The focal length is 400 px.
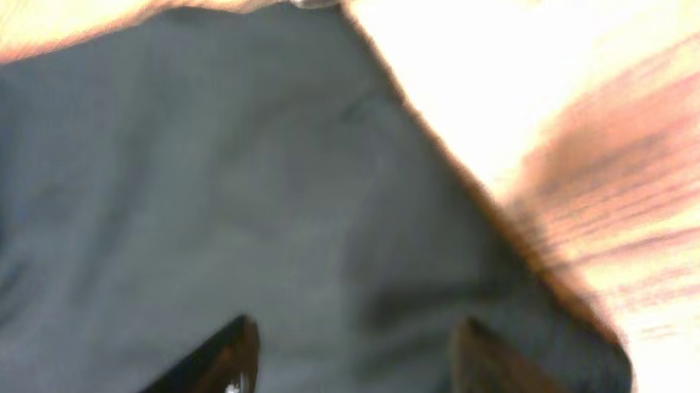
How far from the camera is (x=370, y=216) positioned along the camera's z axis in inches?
5.82

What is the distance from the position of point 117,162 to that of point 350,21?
0.429 ft

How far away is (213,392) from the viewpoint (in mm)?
69

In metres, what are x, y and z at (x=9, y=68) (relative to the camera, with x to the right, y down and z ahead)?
(-0.178, -0.067, 0.206)

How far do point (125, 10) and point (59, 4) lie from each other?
0.143 feet

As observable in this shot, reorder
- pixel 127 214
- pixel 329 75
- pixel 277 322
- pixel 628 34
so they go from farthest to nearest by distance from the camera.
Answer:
pixel 127 214 → pixel 277 322 → pixel 329 75 → pixel 628 34

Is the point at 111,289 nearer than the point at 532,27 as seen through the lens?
No

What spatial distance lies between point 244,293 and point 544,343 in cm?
12.0

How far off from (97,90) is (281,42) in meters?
0.101

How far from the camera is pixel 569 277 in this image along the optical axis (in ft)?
0.423

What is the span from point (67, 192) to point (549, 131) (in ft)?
0.754

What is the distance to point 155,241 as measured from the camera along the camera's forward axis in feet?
0.624

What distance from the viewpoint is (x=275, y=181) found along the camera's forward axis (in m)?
0.160

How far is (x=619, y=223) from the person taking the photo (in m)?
0.120

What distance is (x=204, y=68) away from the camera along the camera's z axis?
163mm

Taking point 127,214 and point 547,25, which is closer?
point 547,25

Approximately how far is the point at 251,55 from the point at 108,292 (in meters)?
0.149

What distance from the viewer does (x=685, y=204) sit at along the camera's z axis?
4.45 inches

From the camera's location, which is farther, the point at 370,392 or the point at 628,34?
the point at 370,392

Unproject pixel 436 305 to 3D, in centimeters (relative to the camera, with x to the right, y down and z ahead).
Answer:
(3.2, 4.0, 14.5)

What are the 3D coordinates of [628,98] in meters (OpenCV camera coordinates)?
(0.081, -0.029, 0.113)

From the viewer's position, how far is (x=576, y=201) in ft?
0.406

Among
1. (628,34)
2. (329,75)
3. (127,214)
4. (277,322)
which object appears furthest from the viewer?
(127,214)
